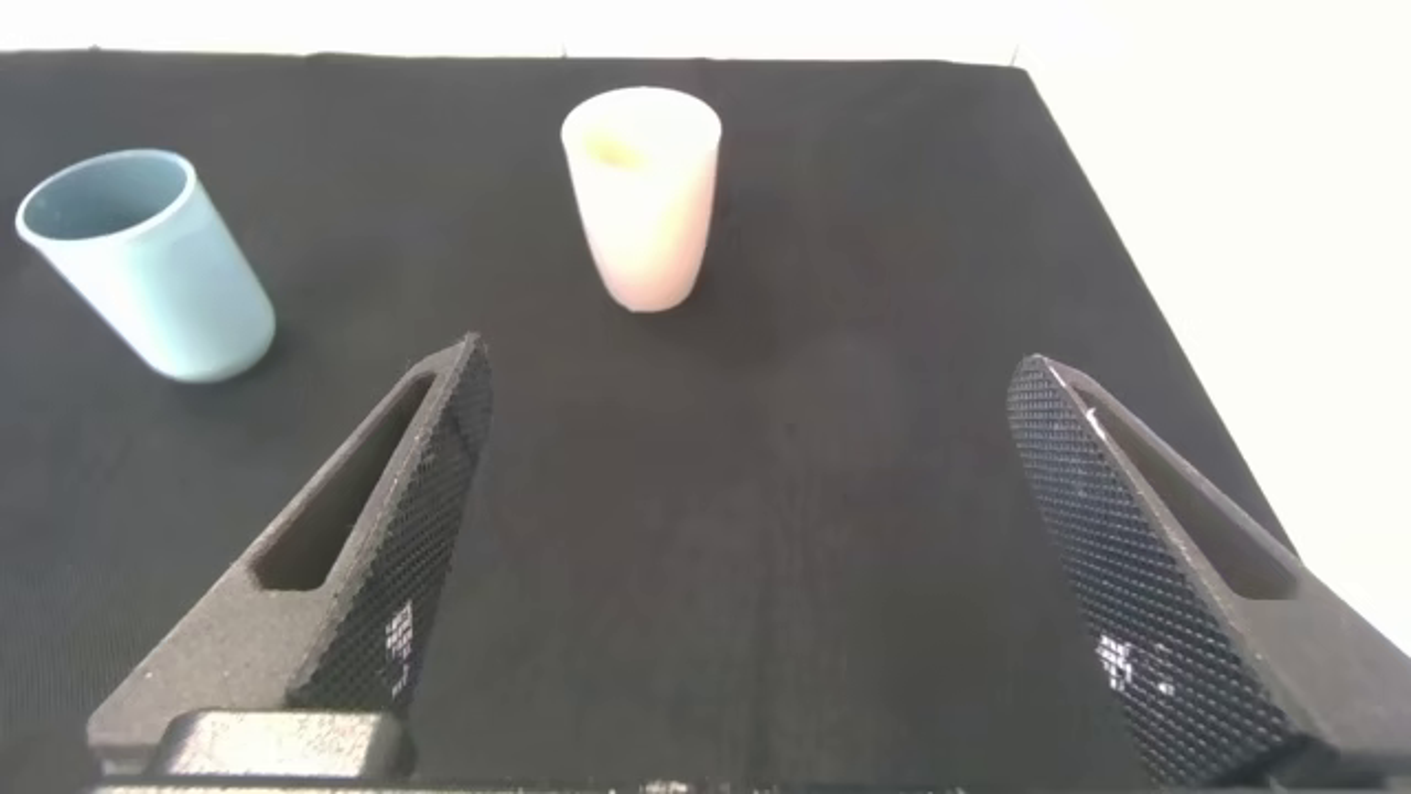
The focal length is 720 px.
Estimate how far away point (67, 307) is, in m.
0.422
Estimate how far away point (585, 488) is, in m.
0.346
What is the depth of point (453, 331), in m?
0.410
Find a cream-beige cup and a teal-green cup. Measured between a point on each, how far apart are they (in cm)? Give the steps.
Cream-beige cup: at (642, 195), depth ≈ 34.6 cm
Teal-green cup: at (153, 263), depth ≈ 32.4 cm
Gap across the image ≈ 22.5 cm
Depth gap = 34.6 - 32.4 = 2.2 cm
Total distance = √(gap across the image² + depth gap²) = √(22.5² + 2.2²) = 22.6 cm
